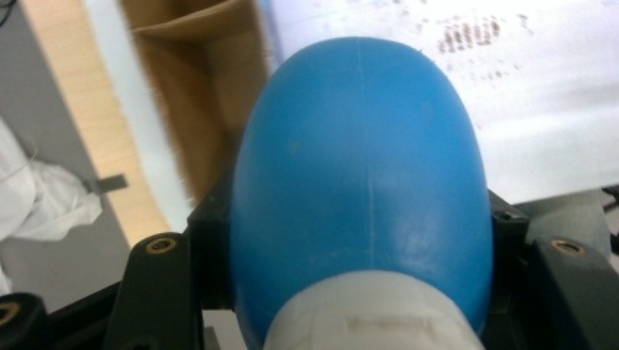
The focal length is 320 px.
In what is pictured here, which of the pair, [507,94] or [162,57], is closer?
[162,57]

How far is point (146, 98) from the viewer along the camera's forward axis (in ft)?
1.345

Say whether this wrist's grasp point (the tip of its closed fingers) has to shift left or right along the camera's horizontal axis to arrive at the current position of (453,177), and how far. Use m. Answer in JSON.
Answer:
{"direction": "right", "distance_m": 0.022}

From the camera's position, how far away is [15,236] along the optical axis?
1135 millimetres

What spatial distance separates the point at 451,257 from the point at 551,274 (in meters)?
0.019

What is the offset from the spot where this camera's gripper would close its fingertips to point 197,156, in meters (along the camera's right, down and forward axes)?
(-0.117, -0.025, 0.191)

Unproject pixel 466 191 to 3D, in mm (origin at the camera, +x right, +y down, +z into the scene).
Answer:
(35, 4, 70)

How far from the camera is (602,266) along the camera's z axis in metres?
0.064

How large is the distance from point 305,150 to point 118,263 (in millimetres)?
1351

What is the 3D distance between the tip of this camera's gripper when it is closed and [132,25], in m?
0.228

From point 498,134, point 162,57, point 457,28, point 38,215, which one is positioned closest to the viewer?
point 162,57

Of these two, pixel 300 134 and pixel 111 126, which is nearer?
pixel 300 134

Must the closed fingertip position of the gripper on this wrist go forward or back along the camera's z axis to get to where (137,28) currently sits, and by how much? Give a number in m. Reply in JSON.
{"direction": "forward", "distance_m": 0.128}

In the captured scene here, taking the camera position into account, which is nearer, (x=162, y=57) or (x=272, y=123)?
(x=272, y=123)

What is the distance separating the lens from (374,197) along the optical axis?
6.5 centimetres

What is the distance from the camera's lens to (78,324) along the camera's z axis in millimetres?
65

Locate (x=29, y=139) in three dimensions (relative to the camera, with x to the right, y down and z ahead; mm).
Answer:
(-905, -117, 1016)

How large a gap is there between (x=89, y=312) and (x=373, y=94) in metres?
0.078

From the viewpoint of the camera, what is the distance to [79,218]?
3.524ft

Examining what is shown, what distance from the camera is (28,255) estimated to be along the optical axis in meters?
1.160

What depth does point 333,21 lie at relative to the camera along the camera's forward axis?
1.258ft

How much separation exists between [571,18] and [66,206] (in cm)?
134.7

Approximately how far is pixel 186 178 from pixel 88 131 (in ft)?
0.843

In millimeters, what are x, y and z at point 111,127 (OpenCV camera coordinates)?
(-269, -65, 428)

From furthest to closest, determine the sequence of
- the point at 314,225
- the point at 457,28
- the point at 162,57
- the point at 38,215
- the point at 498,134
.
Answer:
the point at 38,215, the point at 498,134, the point at 457,28, the point at 162,57, the point at 314,225

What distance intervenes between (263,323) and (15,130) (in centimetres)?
133.9

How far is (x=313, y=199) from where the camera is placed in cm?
6.6
